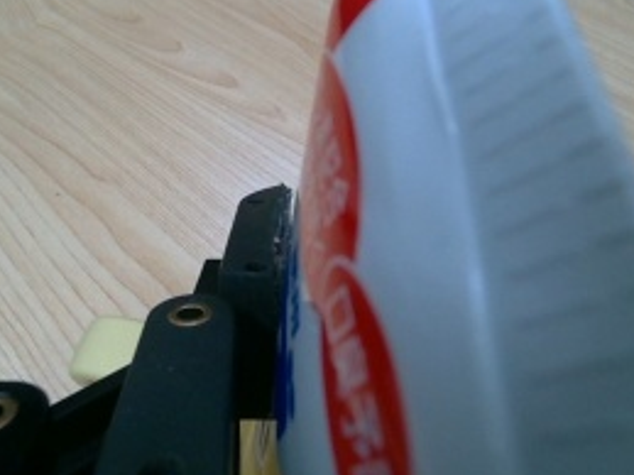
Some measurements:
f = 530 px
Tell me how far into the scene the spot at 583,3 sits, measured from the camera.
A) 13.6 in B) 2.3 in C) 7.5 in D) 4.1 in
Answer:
A)
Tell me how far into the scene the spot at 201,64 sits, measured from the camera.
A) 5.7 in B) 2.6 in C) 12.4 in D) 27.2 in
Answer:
C)
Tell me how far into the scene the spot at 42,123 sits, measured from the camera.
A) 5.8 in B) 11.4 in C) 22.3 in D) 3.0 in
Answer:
B)
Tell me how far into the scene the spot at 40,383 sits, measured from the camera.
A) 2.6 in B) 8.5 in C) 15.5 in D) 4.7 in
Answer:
B)
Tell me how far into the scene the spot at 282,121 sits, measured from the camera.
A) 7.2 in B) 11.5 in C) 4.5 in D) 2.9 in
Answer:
B)
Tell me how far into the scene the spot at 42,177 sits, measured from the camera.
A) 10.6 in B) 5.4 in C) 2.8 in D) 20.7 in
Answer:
A)
